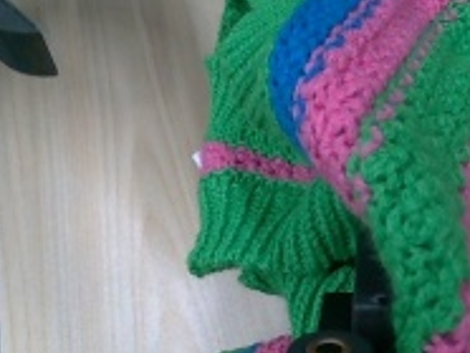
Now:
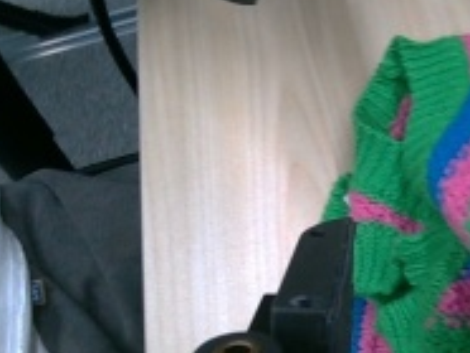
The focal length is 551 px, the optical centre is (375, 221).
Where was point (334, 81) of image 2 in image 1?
[187, 132]
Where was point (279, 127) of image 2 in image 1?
[133, 179]
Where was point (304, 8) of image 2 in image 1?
[157, 55]
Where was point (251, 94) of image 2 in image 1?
[105, 147]
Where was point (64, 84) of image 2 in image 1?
out of view
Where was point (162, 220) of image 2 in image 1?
[17, 285]
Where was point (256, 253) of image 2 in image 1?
[111, 311]
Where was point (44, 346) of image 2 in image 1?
out of view
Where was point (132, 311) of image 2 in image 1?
out of view
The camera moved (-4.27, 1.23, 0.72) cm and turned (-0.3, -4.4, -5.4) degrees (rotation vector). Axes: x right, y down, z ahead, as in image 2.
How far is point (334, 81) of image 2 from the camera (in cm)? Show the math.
Same point in image 1: (187, 132)
Lens distortion: small
Corrected for the turn = (187, 132) rotated by (0.3, 4.4, 5.4) degrees = (242, 116)
Shift in x = 242 - 334 = -92 px
Pixels from centre = 242 - 375 = -133 px
Depth = (focal length * move right - pixels from centre * move ahead) / shift = (551 * (-4.27) - (-133) * 0.72) / (-92) = (-2352.77 - (-95.76)) / (-92) = -2257.01 / (-92) = 24.5 cm
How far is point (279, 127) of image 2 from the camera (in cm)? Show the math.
Same point in image 1: (133, 179)
Lens distortion: small
Corrected for the turn = (133, 179) rotated by (0.3, 4.4, 5.4) degrees = (187, 157)
Shift in x = 187 - 279 = -92 px
Pixels from centre = 187 - 375 = -188 px
Depth = (focal length * move right - pixels from centre * move ahead) / shift = (551 * (-4.27) - (-188) * 0.72) / (-92) = (-2352.77 - (-135.36)) / (-92) = -2217.41 / (-92) = 24.1 cm
